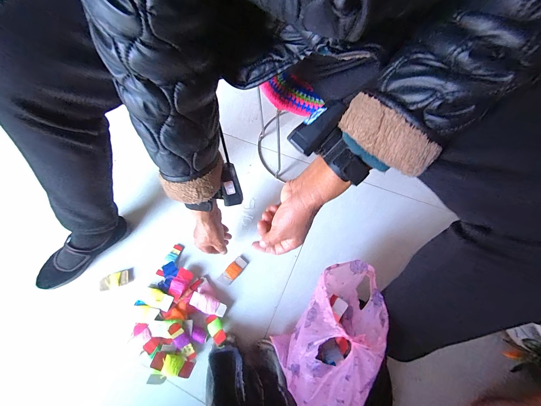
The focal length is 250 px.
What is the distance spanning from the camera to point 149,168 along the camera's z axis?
0.744m

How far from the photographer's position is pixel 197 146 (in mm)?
307

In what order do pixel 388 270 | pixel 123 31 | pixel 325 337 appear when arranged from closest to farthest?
pixel 123 31 → pixel 325 337 → pixel 388 270

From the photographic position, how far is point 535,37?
168 millimetres

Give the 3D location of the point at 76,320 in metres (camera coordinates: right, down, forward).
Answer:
(-0.509, 0.308, 0.642)

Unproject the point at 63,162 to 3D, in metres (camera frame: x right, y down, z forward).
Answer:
(-0.358, -0.071, 0.423)

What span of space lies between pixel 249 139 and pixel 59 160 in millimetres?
463

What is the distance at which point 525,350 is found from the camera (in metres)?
0.368

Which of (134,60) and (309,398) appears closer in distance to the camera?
(134,60)

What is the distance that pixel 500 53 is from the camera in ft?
0.608

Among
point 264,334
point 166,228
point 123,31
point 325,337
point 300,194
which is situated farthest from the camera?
point 166,228

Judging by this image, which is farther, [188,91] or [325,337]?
[325,337]

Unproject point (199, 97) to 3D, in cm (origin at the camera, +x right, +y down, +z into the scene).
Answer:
(-7.7, -11.4, 26.5)

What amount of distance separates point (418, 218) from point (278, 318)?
1.320ft

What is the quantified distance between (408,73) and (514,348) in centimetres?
45.5

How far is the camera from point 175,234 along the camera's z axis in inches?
24.54

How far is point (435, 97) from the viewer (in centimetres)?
20.9

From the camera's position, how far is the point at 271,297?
1.821 ft

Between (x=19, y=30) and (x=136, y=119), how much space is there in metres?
0.177

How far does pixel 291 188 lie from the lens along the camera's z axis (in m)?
0.314

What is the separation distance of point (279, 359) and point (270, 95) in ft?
1.610

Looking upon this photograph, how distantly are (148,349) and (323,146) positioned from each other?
52.9 cm

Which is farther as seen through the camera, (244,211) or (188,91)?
(244,211)
